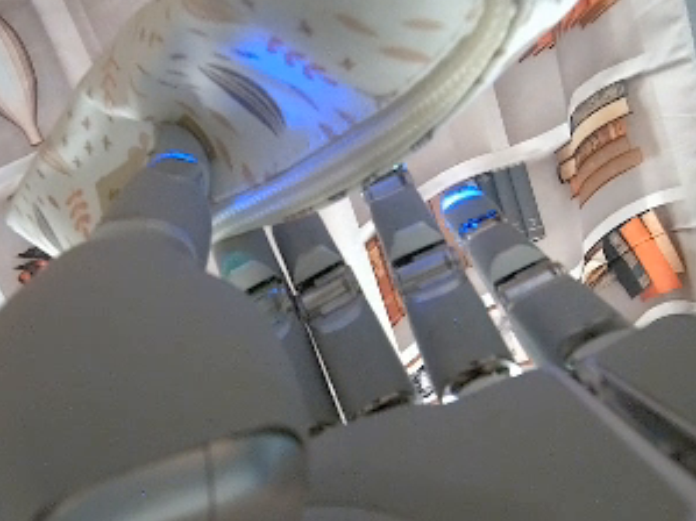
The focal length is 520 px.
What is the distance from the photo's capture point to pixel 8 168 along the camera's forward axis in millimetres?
488

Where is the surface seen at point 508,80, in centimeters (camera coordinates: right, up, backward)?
(16.4, 17.7, -59.7)

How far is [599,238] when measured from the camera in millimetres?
710

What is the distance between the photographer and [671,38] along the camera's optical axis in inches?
25.47

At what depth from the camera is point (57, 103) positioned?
49.5 centimetres

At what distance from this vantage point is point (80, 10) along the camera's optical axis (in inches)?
19.28

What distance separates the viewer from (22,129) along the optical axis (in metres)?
0.49

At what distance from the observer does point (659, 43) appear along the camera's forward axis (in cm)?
65.2

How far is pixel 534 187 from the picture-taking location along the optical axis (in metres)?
0.63

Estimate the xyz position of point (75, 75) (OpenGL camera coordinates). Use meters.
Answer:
(-0.282, 0.176, -0.497)

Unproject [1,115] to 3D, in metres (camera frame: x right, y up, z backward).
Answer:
(-0.355, 0.138, -0.479)

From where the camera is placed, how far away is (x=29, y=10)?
47.2 cm
